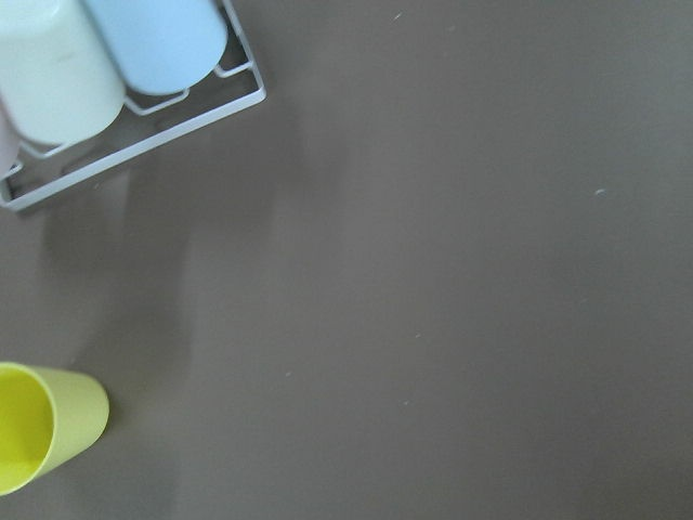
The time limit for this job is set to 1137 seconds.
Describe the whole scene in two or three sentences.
A plain grey-brown surface fills most of the view. At the upper left, a light-coloured wire rack holds pale cups, including a blue one and a whitish one. A yellow cup lies on its side near the lower left edge.
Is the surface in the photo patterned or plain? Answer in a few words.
Plain, with a few specks
How far back from the lens is the yellow cup at (39, 440)? Answer in a sentence.
The yellow cup at (39, 440) sits about 0.363 meters away.
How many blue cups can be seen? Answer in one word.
One
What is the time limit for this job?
1137 seconds
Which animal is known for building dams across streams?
The beaver
